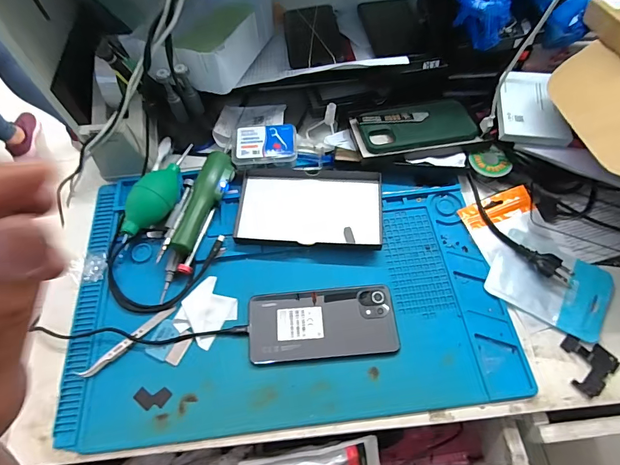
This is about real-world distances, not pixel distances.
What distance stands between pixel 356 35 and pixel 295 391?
49.6 centimetres

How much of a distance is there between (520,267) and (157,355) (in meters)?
0.41

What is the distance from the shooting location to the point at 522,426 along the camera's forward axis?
0.40 meters

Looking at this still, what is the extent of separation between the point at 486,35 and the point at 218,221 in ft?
1.28

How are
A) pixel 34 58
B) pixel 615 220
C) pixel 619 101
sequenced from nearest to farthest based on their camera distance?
pixel 619 101, pixel 34 58, pixel 615 220

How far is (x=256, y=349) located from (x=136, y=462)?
0.20 m

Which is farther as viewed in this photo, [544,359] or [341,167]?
[341,167]

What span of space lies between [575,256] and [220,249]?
0.42 metres

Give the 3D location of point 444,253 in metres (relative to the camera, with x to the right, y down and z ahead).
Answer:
(0.160, 0.025, 0.450)

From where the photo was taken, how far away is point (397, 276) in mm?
440

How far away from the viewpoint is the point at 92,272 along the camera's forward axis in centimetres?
44.7

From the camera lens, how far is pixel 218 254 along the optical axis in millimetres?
446

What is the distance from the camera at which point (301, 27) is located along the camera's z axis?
54.6cm

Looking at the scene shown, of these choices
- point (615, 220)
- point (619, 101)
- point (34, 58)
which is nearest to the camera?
point (619, 101)

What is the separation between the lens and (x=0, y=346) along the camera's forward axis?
12.5cm

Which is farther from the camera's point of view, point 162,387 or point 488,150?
point 488,150

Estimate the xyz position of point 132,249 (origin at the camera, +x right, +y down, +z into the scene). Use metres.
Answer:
(-0.217, 0.020, 0.454)

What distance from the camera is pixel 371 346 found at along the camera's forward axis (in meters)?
0.40

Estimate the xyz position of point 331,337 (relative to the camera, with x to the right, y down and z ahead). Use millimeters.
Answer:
(22, 112, 404)

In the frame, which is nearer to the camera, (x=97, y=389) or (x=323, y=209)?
(x=97, y=389)

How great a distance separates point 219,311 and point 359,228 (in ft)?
0.62

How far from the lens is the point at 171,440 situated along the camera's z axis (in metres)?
0.37

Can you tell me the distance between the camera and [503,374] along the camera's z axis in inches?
15.32
